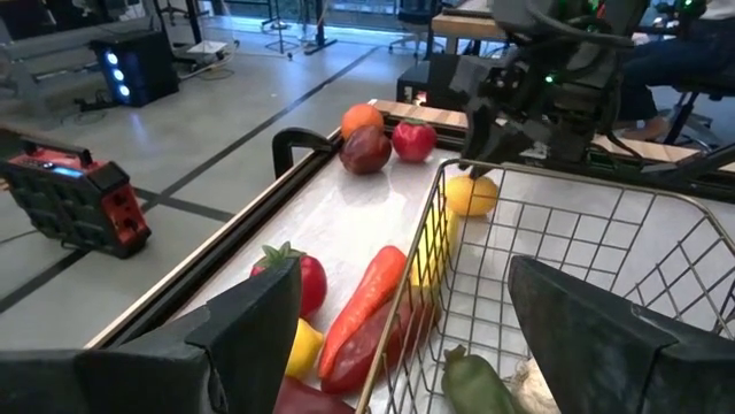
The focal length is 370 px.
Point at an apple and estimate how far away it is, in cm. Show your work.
Location: (415, 139)
Edges: (393, 141), (436, 141)
Apparent span = 436 - 393 = 43 px
Real span ~ 6.8 cm
Distance from the camera = focal length * real span / apparent span = 370 * 6.8 / 43 = 58.5 cm
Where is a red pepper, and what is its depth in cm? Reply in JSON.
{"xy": [366, 300], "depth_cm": 33.8}
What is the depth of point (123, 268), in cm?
154.9
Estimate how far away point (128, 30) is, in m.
3.01
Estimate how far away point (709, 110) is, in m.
2.44
